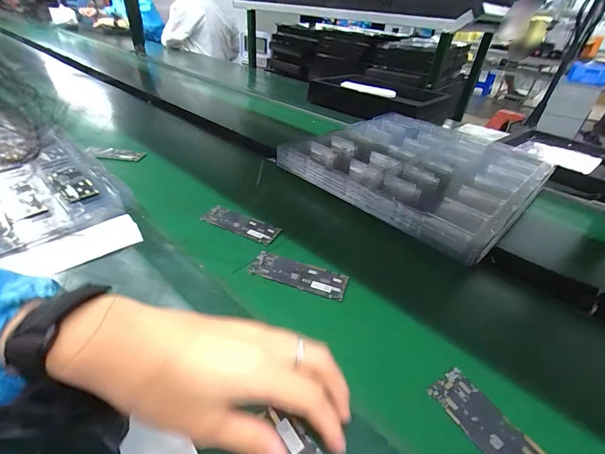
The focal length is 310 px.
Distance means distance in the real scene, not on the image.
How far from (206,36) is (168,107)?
1745 mm

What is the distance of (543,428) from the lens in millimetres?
269

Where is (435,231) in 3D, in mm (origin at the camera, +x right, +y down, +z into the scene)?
(192, 7, 440)

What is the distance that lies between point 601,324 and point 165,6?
2.410m

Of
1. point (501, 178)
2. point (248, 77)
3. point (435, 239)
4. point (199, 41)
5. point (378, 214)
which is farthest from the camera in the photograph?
point (199, 41)

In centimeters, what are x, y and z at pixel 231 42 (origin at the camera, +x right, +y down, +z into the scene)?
(-49.9, -129.8, 214.4)

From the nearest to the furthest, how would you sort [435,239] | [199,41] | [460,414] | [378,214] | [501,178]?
[460,414], [435,239], [378,214], [501,178], [199,41]

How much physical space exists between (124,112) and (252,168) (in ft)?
1.928

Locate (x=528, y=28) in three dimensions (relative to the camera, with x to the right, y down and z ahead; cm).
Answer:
(157.3, -138.0, 212.7)

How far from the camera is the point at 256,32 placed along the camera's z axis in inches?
72.70

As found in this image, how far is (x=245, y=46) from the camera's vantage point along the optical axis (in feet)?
6.780

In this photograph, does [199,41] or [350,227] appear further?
[199,41]

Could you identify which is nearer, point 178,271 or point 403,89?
point 178,271

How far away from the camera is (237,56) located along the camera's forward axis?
2.168 m

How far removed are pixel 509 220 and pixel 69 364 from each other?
0.537 metres

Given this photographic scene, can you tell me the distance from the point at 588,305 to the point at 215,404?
444mm

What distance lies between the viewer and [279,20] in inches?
59.10

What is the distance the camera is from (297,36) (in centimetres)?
140.9

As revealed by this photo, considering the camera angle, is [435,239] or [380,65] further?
[380,65]

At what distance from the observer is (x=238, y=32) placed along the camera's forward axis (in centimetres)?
202.4

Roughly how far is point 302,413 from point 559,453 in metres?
0.235

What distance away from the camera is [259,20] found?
1734 mm

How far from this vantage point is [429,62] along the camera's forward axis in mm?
1009
